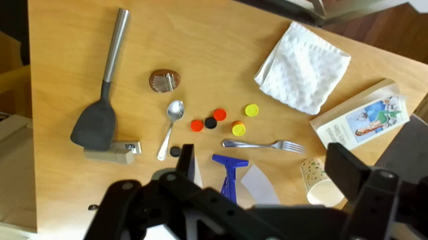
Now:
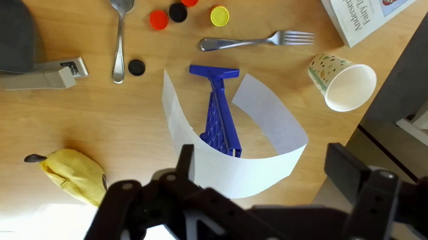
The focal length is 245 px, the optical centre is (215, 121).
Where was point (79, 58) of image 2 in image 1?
[138, 142]
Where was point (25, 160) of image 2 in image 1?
[89, 209]
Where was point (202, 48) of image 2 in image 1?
[223, 145]
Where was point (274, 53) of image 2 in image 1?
[275, 153]
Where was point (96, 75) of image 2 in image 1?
[146, 153]
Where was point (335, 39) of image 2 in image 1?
[322, 149]
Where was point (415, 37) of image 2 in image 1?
[401, 136]
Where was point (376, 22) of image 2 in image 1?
[351, 145]
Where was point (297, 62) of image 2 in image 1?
[292, 161]
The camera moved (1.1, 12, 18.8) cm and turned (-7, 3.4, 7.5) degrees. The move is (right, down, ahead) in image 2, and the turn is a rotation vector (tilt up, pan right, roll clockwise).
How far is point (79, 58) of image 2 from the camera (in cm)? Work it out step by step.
In image 1: (138, 142)
Lens distortion: small
Without the rotation = (138, 142) rotated by (7, -3.4, -7.5) degrees = (124, 123)
Shift in y = 123 - 58 = 65 px
Pixels from centre = 123 - 121 = 2 px
Depth = (focal length · move down - pixels from centre · move ahead) / shift = (245 · 12 - 2 · 18.8) / 65 = (2940 - 37.6) / 65 = 2902.4 / 65 = 44.7 cm
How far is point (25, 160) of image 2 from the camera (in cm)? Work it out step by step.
In image 1: (89, 209)
Lens distortion: small
Without the rotation = (89, 209) rotated by (7, -3.4, -7.5) degrees = (86, 195)
Shift in x = 86 - 25 = 61 px
Pixels from centre = 86 - 215 = -129 px
Depth = (focal length · move right - pixels from centre · move ahead) / shift = (245 · 1.1 - (-129) · 18.8) / 61 = (269.5 - (-2425.2)) / 61 = 2694.7 / 61 = 44.2 cm
